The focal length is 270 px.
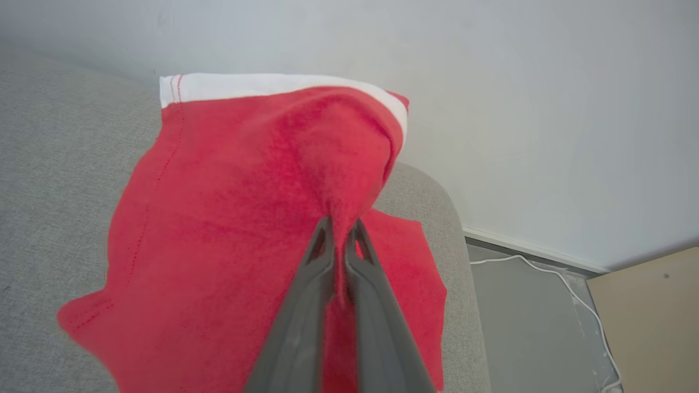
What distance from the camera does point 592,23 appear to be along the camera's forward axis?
0.965 feet

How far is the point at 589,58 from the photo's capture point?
1.079ft

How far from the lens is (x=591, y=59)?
1.081ft

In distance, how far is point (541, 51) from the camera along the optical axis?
1.090 ft
